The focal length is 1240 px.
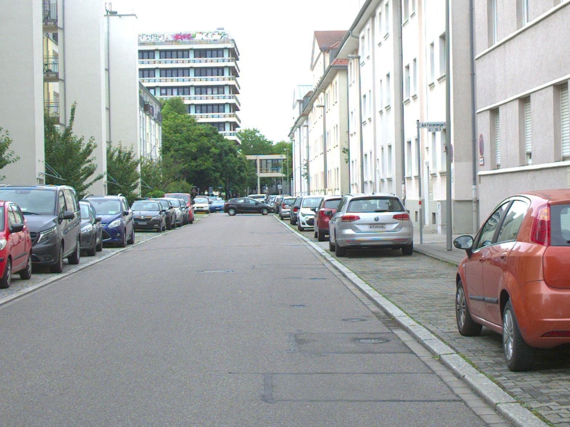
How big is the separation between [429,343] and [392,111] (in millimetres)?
44604

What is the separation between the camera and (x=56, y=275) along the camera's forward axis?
25076 mm

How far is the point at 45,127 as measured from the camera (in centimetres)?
5214

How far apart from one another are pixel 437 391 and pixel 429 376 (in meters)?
0.79

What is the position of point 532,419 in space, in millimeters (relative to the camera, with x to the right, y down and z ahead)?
(1663, 1374, 8379)

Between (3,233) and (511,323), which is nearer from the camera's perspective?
(511,323)

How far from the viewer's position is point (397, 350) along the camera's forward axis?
12185mm

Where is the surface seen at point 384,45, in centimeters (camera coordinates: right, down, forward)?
(479, -808, 6007)

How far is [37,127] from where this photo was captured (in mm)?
52092

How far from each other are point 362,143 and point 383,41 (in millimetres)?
17344

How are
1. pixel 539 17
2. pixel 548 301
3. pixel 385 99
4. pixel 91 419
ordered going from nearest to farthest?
pixel 91 419 → pixel 548 301 → pixel 539 17 → pixel 385 99

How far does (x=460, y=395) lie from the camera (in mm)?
9607

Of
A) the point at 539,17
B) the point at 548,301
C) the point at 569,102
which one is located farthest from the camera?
the point at 539,17

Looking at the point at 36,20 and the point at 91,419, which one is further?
the point at 36,20

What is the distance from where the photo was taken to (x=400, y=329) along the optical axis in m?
14.1

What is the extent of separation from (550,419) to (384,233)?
19.9 m

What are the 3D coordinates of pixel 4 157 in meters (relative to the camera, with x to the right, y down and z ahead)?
(-10.00, -1.99, 44.13)

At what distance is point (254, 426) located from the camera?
825cm

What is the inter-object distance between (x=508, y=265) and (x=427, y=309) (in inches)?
216

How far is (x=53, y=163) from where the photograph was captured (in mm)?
53799

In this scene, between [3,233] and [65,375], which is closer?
[65,375]

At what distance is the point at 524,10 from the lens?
28.0 meters

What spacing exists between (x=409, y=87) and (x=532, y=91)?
24.1 metres
